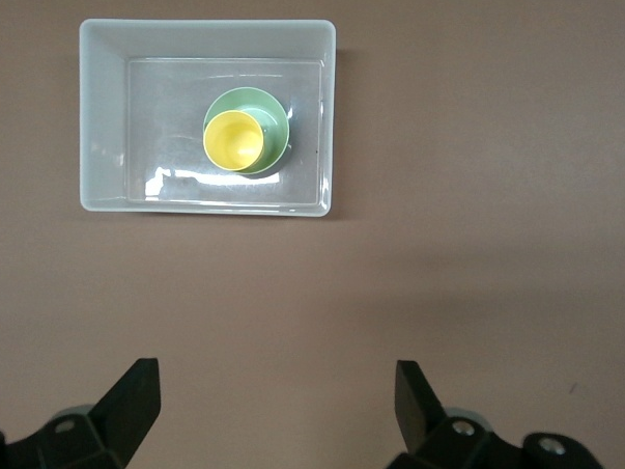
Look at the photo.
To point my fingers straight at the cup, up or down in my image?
up
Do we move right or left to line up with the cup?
left
